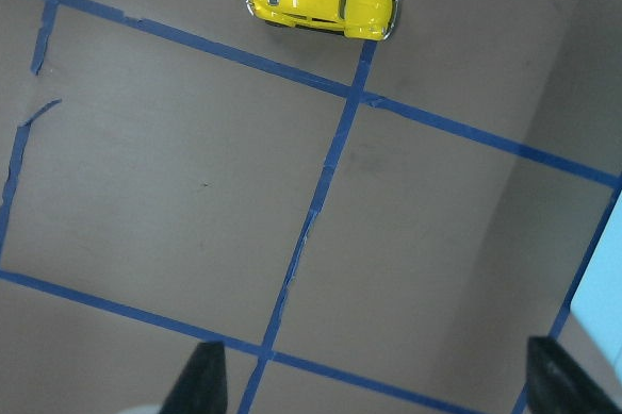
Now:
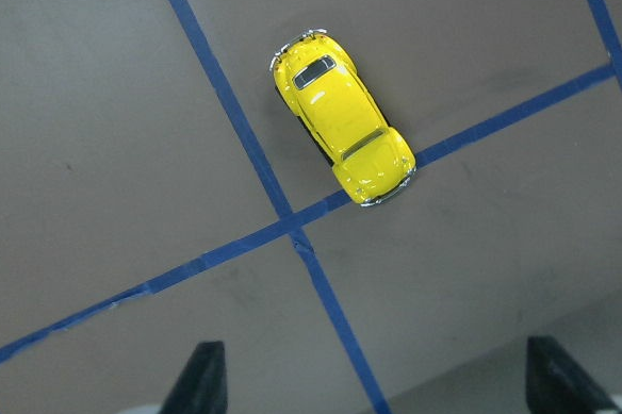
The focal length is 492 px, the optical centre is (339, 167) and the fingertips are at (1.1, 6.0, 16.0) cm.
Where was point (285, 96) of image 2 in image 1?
[276, 19]
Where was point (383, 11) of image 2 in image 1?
out of view
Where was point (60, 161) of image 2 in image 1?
[198, 186]
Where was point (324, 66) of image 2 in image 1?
out of view
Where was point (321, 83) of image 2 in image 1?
out of view
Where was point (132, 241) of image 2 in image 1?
[278, 192]
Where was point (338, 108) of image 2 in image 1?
out of view
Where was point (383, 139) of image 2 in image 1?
out of view
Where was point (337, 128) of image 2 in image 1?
[320, 1]
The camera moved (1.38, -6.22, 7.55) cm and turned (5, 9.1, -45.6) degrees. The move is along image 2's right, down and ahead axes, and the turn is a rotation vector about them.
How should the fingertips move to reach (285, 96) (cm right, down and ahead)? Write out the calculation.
In image 1: (276, 19)
Lens distortion: small
With the camera's turn undone = (276, 19) rotated by (-5, -9.1, 45.6) degrees = (314, 29)
Shift in y = 29 − 96 = -67 px
Pixels from centre = 29 − 167 = -138 px
Depth = (focal length × move down − pixels from centre × move ahead) ÷ shift = (492 × (-6.22) − (-138) × 7.55) ÷ (-67) = (-3060.24 − (-1041.9)) ÷ (-67) = -2018.34 ÷ (-67) = 30.1 cm
Right of the camera = (x − centre x) × depth ÷ focal length = (285 − 339) × 30.1 ÷ 492 = -3.3 cm
Down from the camera = (y − centre y) × depth ÷ focal length = (96 − 167) × 30.1 ÷ 492 = -4.3 cm
Offset = (right, down, depth) − fingertips = (-3.3, -4.3, 30.1) − (1.1, 6.0, 16.0) = (-4.4, -10.3, 14.1) cm
Between the fingers? no
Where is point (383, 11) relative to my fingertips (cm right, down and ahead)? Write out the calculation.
In image 1: out of view, so can't triangulate
Depth ≈ 31.0 cm
Right of the camera = (x − centre x) × depth ÷ focal length = (383 − 339) × 31.0 ÷ 492 = 2.8 cm
Down from the camera = (y − centre y) × depth ÷ focal length = (11 − 167) × 31.0 ÷ 492 = -9.8 cm
Offset = (right, down, depth) − fingertips = (2.8, -9.8, 31.0) − (1.1, 6.0, 16.0) = (1.7, -15.8, 15.0) cm
Between the fingers? no
